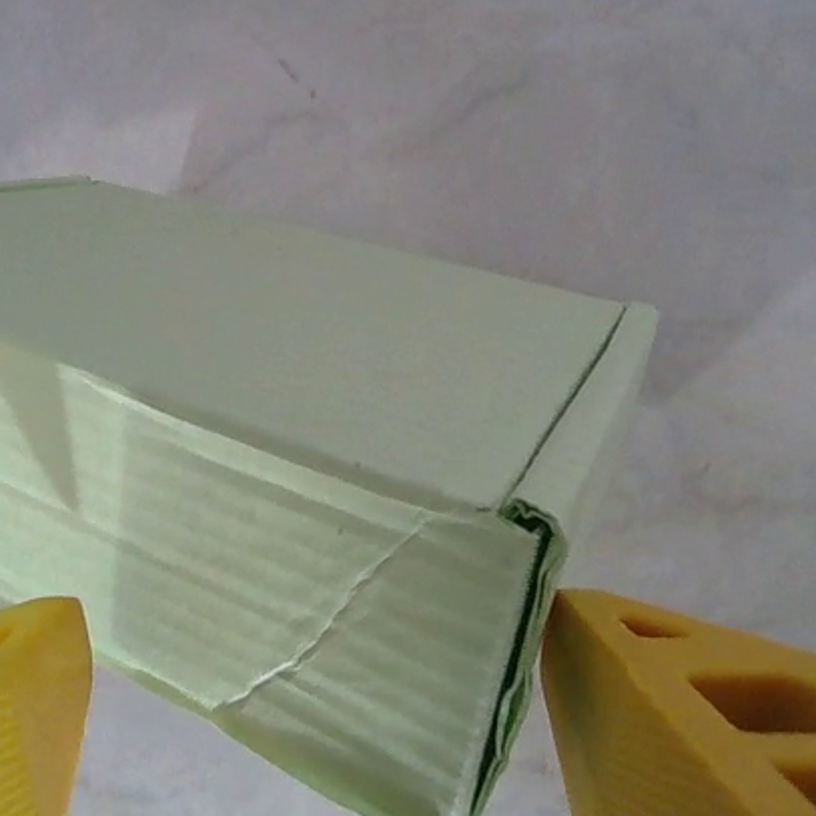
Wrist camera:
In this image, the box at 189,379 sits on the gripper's left.
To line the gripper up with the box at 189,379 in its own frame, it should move 0.6 in to the left and 1.0 in up.
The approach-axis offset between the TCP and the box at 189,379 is 0.7 in.
